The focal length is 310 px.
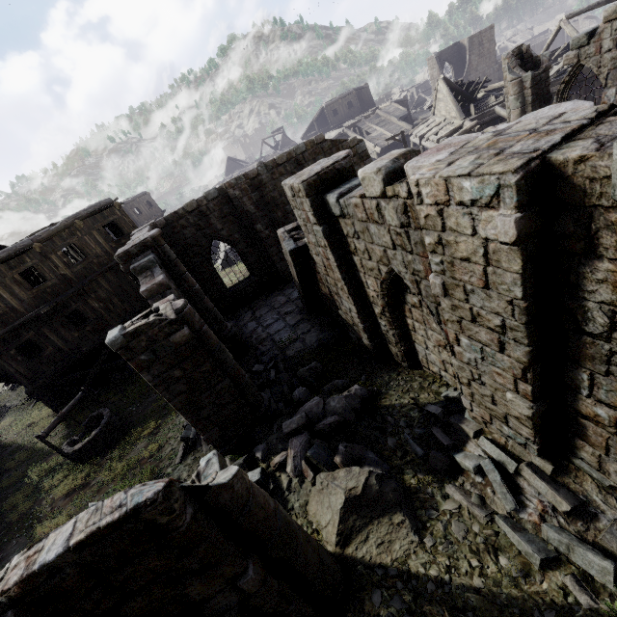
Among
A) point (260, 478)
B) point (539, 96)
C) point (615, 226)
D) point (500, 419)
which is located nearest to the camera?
point (615, 226)

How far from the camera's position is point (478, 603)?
12.7 ft

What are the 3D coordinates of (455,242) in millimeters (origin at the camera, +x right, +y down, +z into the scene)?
(1683, -756, 3531)

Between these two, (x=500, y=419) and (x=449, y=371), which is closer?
(x=500, y=419)

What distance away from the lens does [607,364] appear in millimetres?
3154

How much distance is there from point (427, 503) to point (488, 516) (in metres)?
0.90

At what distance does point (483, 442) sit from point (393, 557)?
2303mm

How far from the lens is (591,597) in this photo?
3523 millimetres

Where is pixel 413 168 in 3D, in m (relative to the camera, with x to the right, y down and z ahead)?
(1.32, -1.76, 3.88)

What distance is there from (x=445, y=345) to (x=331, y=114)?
50217 millimetres

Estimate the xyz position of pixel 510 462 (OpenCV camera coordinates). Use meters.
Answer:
(3.10, 2.36, 4.74)

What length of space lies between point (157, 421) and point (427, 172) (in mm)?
13196

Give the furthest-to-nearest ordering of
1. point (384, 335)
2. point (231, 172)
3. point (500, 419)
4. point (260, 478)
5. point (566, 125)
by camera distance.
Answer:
1. point (231, 172)
2. point (384, 335)
3. point (260, 478)
4. point (500, 419)
5. point (566, 125)

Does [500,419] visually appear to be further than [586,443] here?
Yes

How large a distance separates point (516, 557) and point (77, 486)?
12.2 metres

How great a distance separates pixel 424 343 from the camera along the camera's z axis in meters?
7.20

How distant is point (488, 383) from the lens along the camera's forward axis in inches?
181

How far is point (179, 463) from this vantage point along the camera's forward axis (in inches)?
357

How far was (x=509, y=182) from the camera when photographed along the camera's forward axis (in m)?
2.58

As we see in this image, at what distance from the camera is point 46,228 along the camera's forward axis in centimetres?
1717

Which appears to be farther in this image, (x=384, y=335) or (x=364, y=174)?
(x=384, y=335)

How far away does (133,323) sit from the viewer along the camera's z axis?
21.6 ft

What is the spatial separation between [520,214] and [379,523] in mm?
4899
